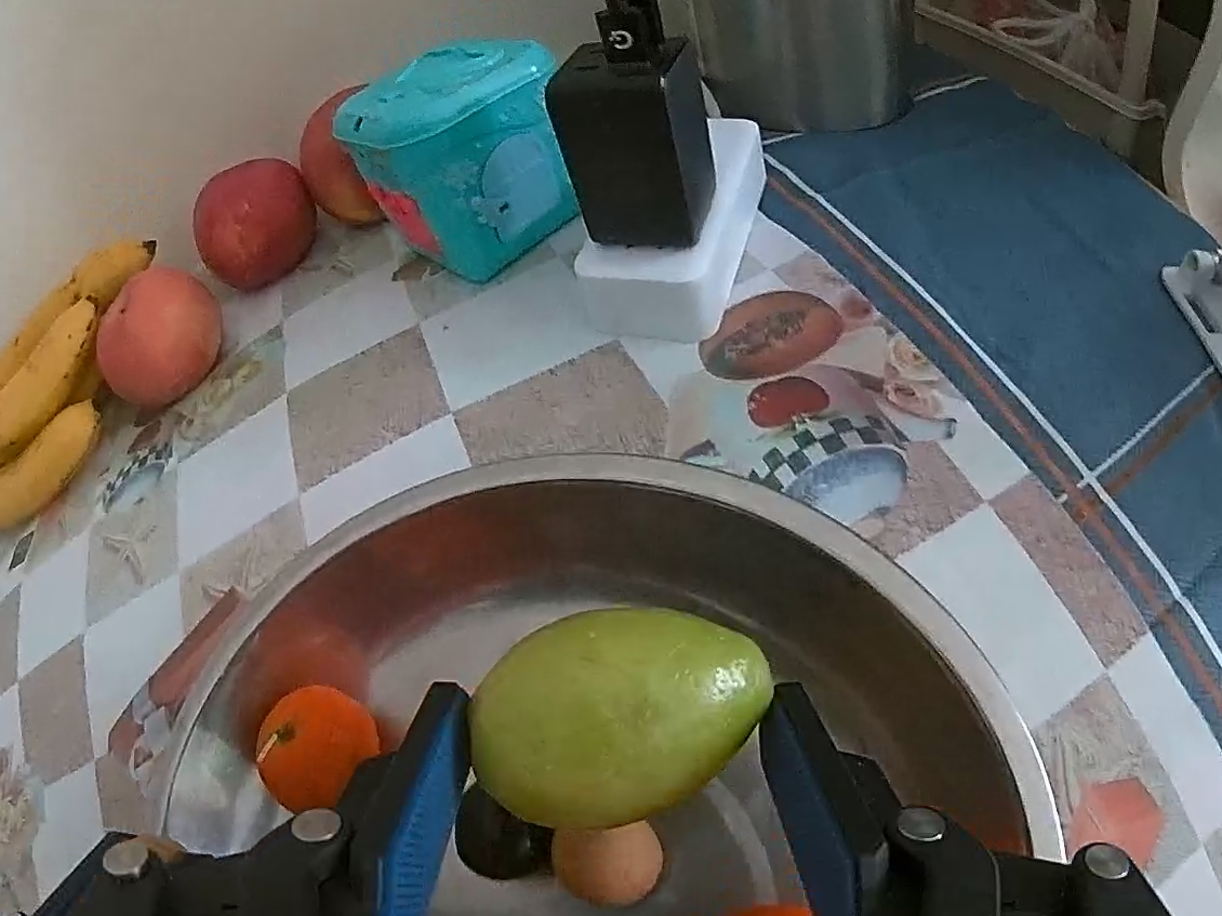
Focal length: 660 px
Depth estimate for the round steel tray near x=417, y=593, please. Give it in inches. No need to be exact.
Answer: 7 inches
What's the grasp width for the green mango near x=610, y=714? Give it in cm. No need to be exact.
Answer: 5 centimetres
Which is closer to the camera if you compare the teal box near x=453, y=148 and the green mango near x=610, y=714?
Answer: the green mango
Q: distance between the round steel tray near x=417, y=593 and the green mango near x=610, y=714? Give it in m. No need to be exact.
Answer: 0.10 metres
